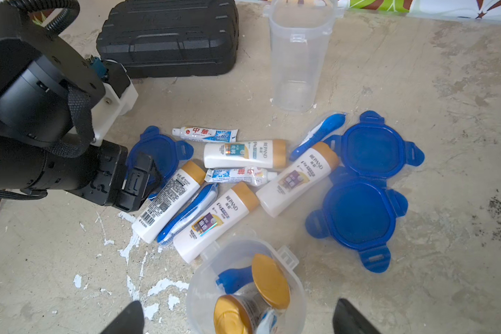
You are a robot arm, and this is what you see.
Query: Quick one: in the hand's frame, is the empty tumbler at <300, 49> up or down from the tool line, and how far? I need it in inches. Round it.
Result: 4 in up.
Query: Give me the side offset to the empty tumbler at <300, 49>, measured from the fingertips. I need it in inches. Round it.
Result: 3 in to the right.
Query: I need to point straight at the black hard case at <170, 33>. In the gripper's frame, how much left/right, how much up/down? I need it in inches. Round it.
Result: 5 in to the left, 4 in up.
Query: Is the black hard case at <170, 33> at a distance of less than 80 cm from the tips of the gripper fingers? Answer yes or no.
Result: Yes.
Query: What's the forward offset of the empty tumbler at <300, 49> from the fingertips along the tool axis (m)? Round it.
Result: 0.25 m.
